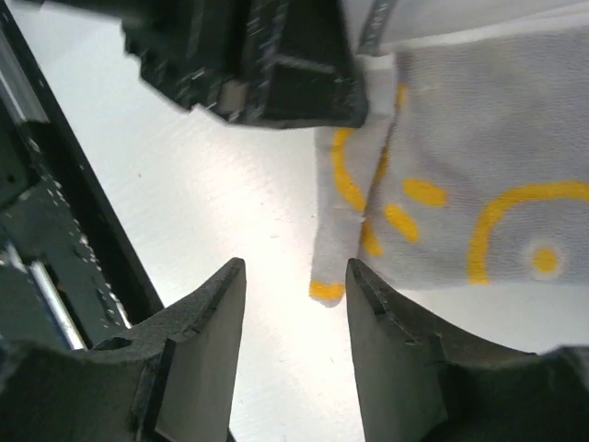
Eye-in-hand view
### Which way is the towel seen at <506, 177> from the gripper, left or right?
Pretty sure it's right.

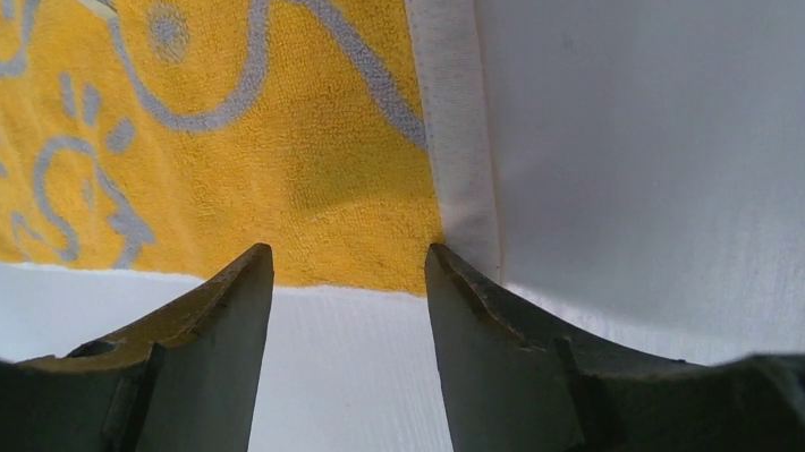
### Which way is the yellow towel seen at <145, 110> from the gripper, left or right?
Pretty sure it's left.

